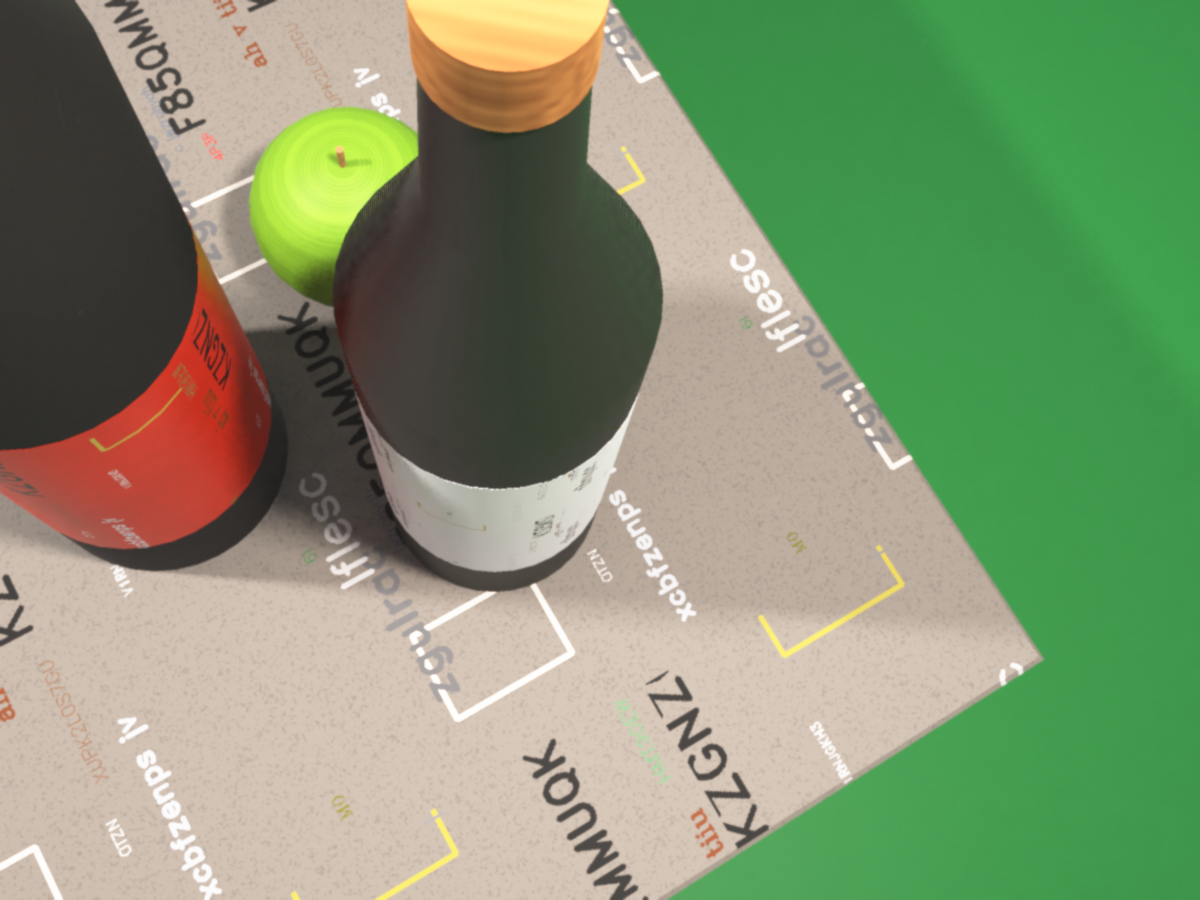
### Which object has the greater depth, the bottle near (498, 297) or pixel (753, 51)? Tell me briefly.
Pixel (753, 51), I'd say.

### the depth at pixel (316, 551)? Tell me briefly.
Around 46.6 centimetres.

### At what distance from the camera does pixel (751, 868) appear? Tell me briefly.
Close to 113.4 centimetres.

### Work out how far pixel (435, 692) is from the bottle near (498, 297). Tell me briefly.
Approximately 23.6 centimetres.

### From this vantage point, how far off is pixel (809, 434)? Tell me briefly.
About 49.4 centimetres.

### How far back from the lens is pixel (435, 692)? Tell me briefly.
45.5 centimetres.

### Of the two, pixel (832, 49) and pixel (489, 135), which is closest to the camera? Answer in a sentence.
Pixel (489, 135) is nearer.

